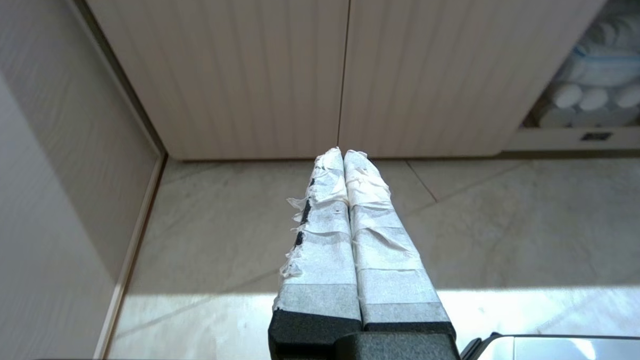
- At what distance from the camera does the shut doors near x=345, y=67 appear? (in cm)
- Its depth is about 68.1 centimetres.
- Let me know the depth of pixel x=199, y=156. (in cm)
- The depth is 89.4 centimetres.
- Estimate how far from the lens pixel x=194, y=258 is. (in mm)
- It's about 793 millimetres away.
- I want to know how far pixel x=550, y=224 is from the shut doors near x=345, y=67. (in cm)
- Roughly 64.6 centimetres.
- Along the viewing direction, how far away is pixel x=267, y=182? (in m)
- I'd say 0.929 metres.
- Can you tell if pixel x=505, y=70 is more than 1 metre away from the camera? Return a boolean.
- false
